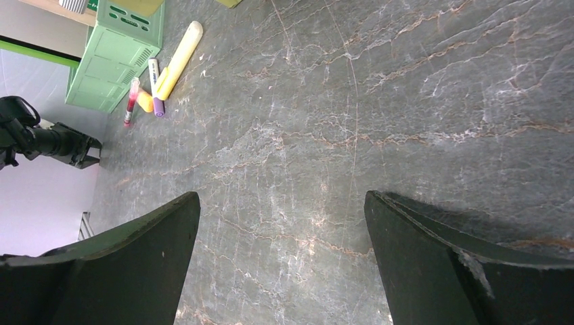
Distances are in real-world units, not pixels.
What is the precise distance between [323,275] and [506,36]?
145mm

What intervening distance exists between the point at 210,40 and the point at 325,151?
22.7 cm

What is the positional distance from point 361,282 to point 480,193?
72 mm

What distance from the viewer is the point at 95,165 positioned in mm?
786

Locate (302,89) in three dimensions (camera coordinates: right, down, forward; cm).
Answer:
(1.2, -5.2, 20.5)

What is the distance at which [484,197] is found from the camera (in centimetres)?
11.7

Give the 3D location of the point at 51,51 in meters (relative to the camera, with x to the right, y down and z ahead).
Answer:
(-0.382, -0.183, 0.472)

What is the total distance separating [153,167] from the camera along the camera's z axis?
16.22 inches

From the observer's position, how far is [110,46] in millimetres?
446

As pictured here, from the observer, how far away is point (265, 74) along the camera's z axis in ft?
0.789

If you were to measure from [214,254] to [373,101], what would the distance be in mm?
190

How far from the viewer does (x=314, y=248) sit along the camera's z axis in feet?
0.586

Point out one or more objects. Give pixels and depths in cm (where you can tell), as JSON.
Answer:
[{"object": "purple-capped pen", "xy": [154, 84]}, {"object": "red pen", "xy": [130, 101], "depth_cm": 47.5}, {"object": "veined grey desk", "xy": [406, 101], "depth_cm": 14.7}, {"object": "green file holder", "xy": [116, 68], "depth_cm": 50.6}, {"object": "yellow marker", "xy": [179, 57], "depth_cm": 36.1}]

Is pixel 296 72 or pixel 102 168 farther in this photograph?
pixel 102 168

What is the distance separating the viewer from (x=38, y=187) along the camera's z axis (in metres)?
0.714

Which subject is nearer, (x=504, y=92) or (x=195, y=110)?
(x=504, y=92)

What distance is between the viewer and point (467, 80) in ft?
0.418

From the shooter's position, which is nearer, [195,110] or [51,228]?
[195,110]
